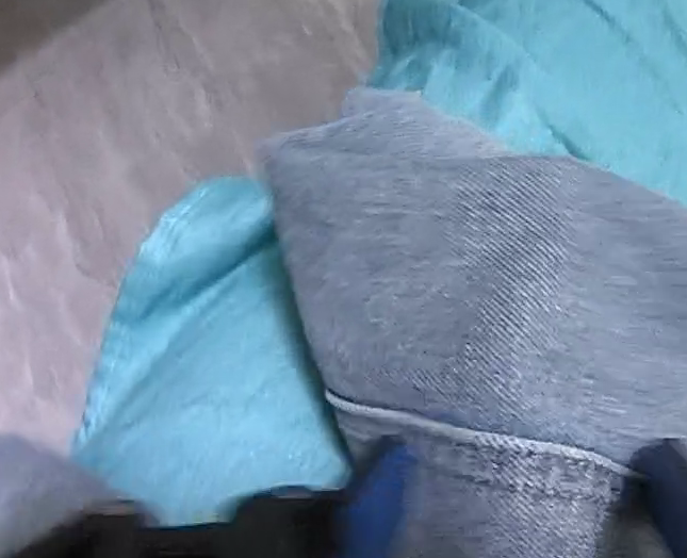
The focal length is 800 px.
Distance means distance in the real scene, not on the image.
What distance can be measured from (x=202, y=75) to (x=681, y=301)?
61.1cm

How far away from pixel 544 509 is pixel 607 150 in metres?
0.151

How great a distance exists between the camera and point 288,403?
0.660 feet

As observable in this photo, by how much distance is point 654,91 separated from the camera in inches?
10.77

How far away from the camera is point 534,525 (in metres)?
0.140

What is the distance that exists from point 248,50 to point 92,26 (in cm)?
15.2

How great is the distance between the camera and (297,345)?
212 millimetres

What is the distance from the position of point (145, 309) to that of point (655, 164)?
6.97 inches

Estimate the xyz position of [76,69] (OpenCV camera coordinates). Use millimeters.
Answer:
(-244, -180, 663)

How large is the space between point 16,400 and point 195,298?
0.361 metres

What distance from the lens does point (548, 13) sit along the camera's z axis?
29.4 centimetres

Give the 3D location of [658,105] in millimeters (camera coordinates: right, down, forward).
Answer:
(114, -65, 270)

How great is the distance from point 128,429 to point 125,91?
1.701ft

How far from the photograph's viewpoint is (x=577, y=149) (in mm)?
250

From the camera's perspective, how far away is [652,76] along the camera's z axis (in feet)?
0.911

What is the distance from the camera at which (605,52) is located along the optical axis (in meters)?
0.280

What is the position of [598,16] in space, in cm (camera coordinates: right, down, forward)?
(9.8, -10.6, 29.3)

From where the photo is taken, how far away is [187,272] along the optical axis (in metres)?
0.245
